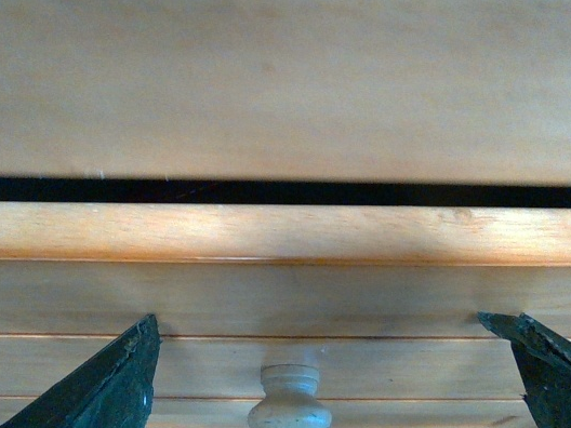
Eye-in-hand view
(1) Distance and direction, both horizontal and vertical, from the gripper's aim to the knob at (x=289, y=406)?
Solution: left by 0.8 cm / down by 2.1 cm
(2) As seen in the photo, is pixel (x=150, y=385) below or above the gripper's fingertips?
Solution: below
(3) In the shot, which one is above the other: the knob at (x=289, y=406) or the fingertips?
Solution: the fingertips
